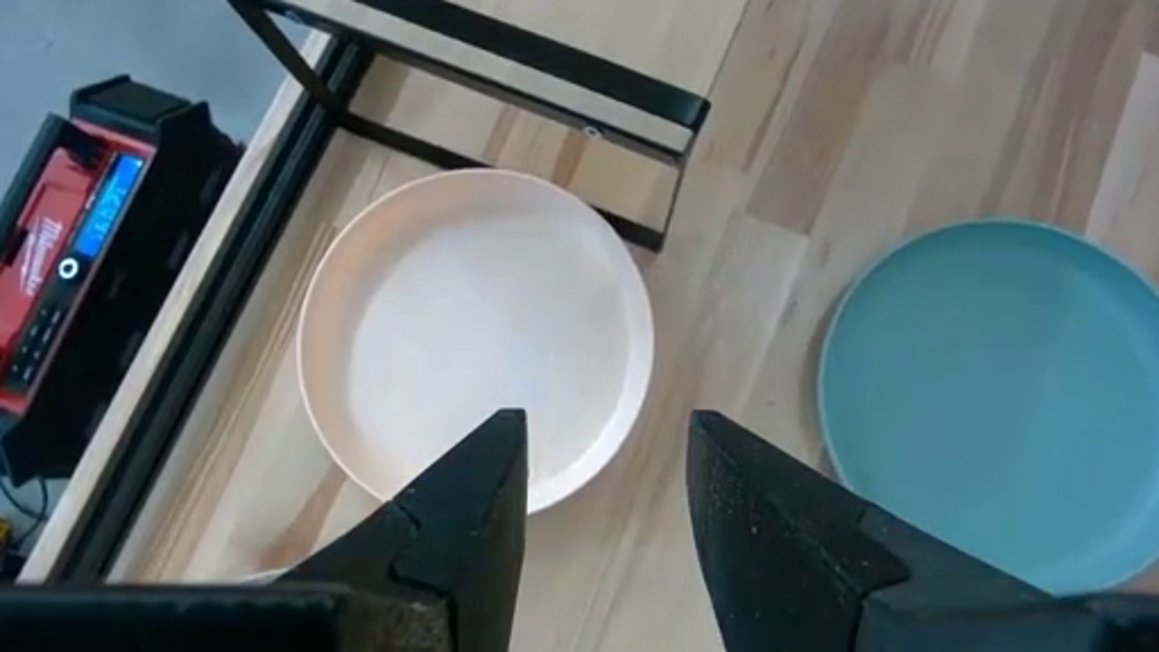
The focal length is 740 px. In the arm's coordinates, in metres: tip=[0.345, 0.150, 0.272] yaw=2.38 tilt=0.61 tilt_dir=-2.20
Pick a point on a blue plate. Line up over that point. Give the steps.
Blue plate: pixel (1015, 397)
Spot straight below the gripper: (623, 487)
Gap right in the image ≈ 0.203 m
Gap up in the image ≈ 0.043 m
Image right, in the arm's axes = (cos(yaw), sin(yaw)) = (cos(2.38), sin(2.38)) = (-0.724, 0.690)
Image up, in the arm's axes = (-sin(yaw), cos(yaw)) = (-0.690, -0.724)
Move = gap right · image right + gap up · image up = 0.203 · (-0.724, 0.690) + 0.043 · (-0.690, -0.724) = (-0.177, 0.109) m
Goal = tip + move = (0.345, 0.150) + (-0.177, 0.109) = (0.168, 0.259) m
Distance to move = √((-0.177)² + 0.109²) = 0.208 m
Lined up before moving (within 0.02 m)? 0.208 ≥ 0.02, so no
